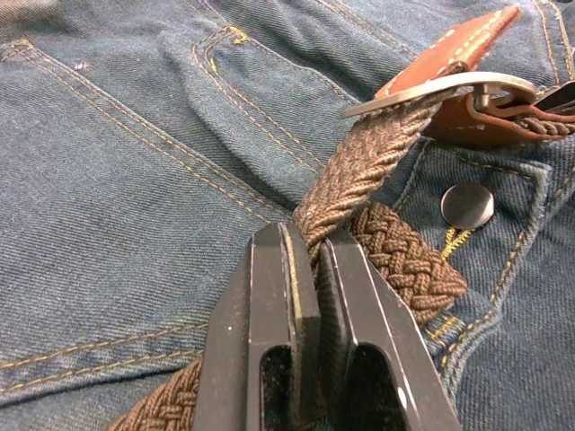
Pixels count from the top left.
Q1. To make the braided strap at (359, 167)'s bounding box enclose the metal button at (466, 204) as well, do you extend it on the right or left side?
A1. right

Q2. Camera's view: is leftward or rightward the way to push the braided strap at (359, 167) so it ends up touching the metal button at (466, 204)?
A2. rightward

